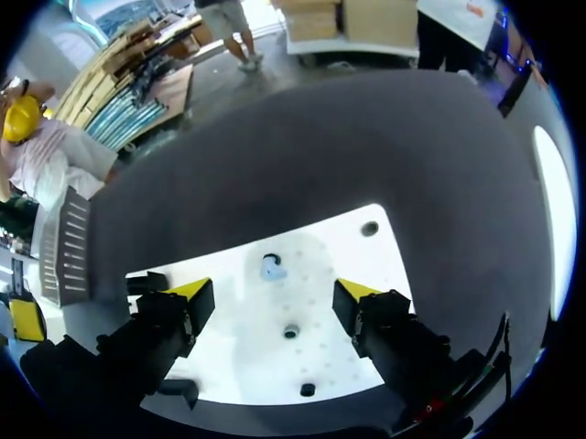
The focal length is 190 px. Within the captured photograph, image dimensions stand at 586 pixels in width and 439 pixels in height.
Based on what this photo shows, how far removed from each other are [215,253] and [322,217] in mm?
99

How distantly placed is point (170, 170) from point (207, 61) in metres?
2.363

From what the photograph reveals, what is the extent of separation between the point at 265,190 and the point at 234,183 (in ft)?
0.114

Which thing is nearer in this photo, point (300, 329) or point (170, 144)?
point (300, 329)

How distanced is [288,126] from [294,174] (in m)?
0.061

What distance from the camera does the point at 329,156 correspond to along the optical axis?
176mm

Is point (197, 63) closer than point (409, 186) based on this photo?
No

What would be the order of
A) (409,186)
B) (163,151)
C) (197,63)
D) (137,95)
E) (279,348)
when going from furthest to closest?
(197,63) > (137,95) > (163,151) > (409,186) > (279,348)

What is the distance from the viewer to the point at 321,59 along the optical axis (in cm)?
118.2

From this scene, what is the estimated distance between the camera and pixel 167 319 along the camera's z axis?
0.199 feet

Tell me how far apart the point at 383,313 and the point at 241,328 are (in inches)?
4.71

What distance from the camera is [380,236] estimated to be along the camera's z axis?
0.456 feet

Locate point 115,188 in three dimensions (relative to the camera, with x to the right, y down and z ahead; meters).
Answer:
(-0.287, -0.043, 0.243)

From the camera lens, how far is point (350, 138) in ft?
0.583

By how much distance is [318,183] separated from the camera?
0.171m

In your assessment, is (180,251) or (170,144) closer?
(180,251)

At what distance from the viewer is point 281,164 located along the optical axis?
18.4 cm

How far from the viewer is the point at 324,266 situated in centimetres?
14.2

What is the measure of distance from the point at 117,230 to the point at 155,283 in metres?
0.153

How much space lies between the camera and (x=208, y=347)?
5.47 inches

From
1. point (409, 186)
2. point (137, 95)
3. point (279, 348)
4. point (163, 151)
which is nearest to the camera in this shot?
point (279, 348)

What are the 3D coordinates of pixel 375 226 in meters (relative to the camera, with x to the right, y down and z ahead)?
(0.075, 0.010, 0.142)

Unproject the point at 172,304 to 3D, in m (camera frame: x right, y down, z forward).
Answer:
(-0.050, 0.042, 0.071)
